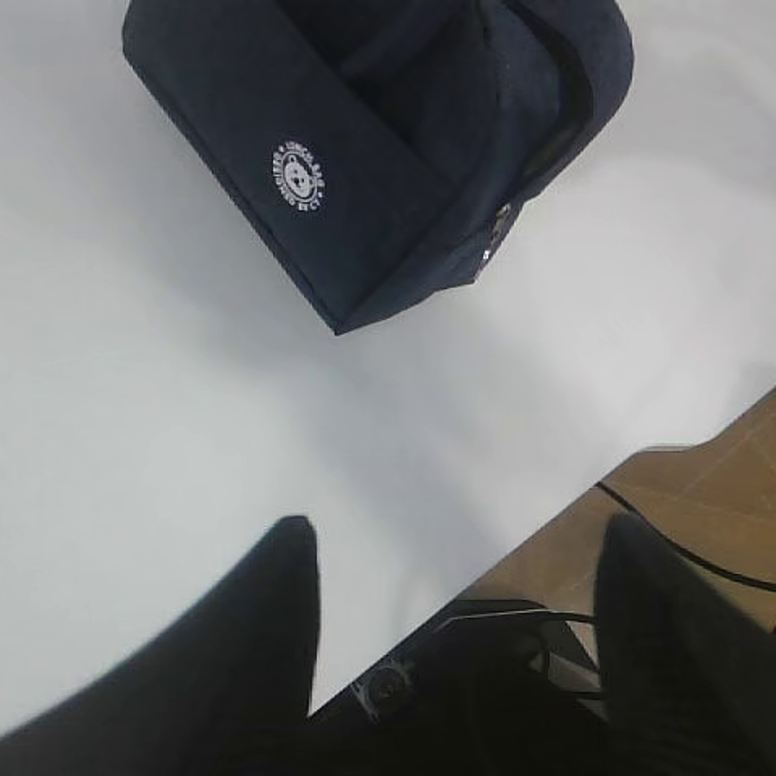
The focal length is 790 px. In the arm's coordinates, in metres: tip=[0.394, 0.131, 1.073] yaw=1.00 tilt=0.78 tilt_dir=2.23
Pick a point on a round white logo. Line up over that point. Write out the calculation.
Round white logo: at (301, 177)
Spot straight below the gripper: (255, 638)
Error right in the image ≈ -0.003 m
Error up in the image ≈ 0.232 m
Image right, in the arm's axes = (cos(yaw), sin(yaw)) = (cos(1.00), sin(1.00)) = (0.540, 0.841)
Image up, in the arm's axes = (-sin(yaw), cos(yaw)) = (-0.841, 0.540)
Move = error right × image right + error up × image up = -0.003 × (0.540, 0.841) + 0.232 × (-0.841, 0.540) = (-0.197, 0.123) m
Target = tip + move = (0.394, 0.131) + (-0.197, 0.123) = (0.197, 0.254) m
Length of the move = √((-0.197)² + 0.123²) = 0.232 m
Lined up to begin with (within 0.02 m)? 0.232 ≥ 0.02, so no
